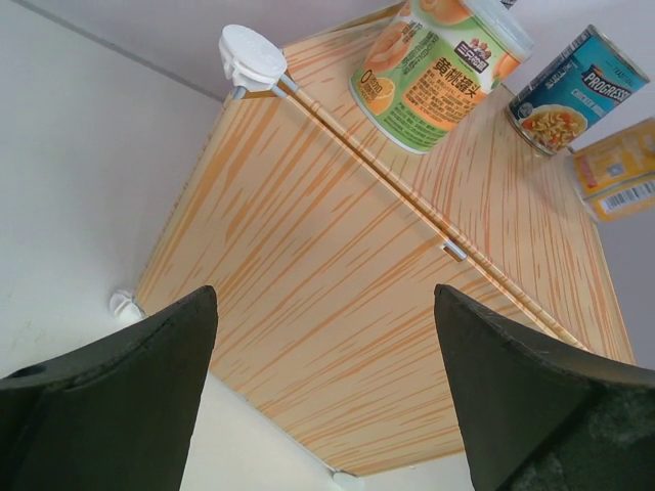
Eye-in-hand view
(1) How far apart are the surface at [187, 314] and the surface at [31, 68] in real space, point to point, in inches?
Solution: 21.9 in
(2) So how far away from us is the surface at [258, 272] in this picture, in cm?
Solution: 29.8 cm
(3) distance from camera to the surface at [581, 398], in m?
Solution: 0.062 m
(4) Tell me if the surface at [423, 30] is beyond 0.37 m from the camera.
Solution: no
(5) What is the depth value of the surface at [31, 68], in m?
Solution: 0.493 m
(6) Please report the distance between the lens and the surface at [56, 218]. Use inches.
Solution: 16.3 in
